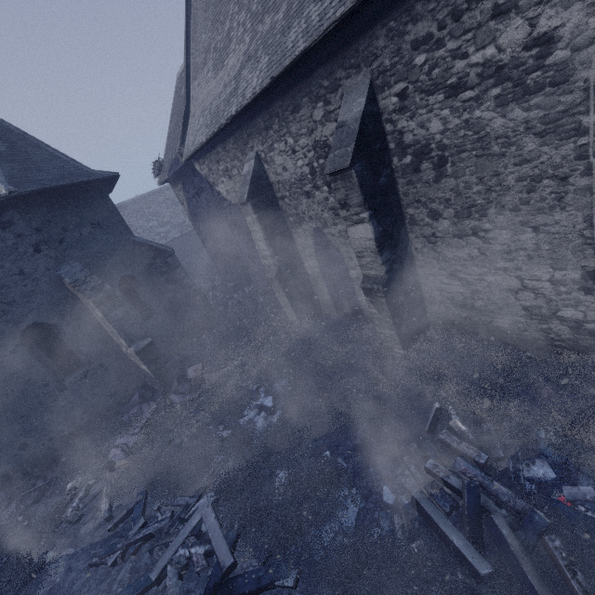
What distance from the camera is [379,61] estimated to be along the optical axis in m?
5.10

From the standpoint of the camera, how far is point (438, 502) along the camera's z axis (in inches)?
168

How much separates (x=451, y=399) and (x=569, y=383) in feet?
6.25

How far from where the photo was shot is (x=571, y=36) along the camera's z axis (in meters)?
3.47

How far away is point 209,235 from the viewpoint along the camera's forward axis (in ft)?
56.4

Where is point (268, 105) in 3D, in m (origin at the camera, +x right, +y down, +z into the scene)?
(-0.74, -4.85, 7.52)

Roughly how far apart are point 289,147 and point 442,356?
6359 millimetres

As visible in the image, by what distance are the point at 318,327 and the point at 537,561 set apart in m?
6.99

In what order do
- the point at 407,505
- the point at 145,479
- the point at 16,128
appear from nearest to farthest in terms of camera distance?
the point at 407,505 → the point at 145,479 → the point at 16,128

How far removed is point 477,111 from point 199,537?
8.53 meters

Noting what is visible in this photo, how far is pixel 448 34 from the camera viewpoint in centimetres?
425

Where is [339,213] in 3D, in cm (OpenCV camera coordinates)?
(110, -219, 774)

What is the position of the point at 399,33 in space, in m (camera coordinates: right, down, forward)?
(1.60, -4.15, 4.67)

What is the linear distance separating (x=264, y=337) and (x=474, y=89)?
865 centimetres

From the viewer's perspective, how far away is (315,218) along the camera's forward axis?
8.56 meters

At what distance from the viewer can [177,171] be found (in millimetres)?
15586

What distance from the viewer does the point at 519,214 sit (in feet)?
15.8

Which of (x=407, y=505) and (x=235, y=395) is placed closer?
(x=407, y=505)

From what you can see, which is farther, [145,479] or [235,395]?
[235,395]

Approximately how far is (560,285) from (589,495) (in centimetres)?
302

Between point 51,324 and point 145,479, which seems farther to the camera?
point 51,324

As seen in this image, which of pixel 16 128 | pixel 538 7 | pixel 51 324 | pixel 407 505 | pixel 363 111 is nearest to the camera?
pixel 538 7

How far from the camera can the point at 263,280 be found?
1352 cm
